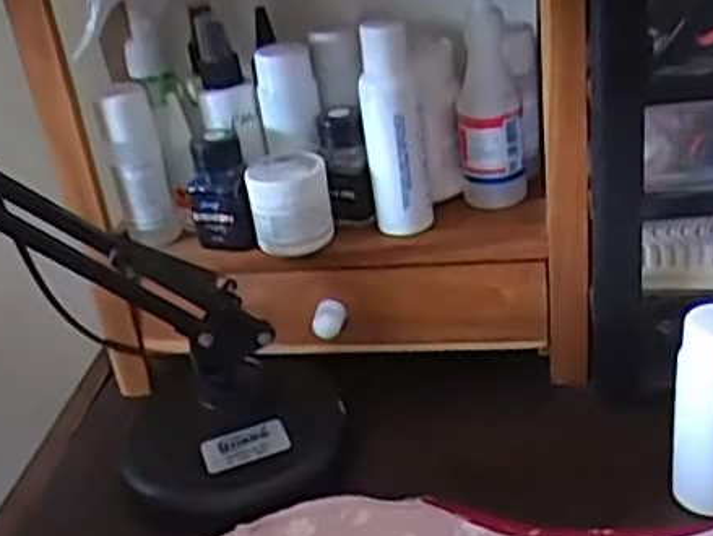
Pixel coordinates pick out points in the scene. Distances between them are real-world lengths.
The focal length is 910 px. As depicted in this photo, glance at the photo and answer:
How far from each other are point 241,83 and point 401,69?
0.386 feet

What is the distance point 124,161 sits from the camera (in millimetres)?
577

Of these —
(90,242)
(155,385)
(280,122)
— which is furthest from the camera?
(155,385)

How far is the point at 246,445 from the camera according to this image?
54.1cm

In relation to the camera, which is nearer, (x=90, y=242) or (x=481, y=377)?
(x=90, y=242)

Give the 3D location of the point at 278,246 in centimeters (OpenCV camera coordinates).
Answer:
(-4.9, -1.4, 57.2)

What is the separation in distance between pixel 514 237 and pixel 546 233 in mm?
20

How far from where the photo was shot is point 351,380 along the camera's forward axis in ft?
2.00

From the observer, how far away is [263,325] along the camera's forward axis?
575 mm

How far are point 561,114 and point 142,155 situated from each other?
0.857 feet

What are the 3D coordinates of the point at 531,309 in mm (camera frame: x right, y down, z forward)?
(112, 26, 578)

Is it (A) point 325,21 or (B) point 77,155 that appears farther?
(A) point 325,21

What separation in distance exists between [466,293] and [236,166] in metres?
0.17

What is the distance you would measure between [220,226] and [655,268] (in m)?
0.27

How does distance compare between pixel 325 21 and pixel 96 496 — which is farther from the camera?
pixel 325 21

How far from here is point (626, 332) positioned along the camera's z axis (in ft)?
1.79

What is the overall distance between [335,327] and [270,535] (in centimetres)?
13.9

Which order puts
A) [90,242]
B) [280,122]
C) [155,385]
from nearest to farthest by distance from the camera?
[90,242] < [280,122] < [155,385]

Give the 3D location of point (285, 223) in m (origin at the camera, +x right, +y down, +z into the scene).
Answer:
(-0.043, -0.027, 0.554)

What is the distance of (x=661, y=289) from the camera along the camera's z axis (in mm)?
539

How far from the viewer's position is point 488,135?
21.99 inches

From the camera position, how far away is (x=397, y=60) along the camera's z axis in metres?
0.53

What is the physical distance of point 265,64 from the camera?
568 mm
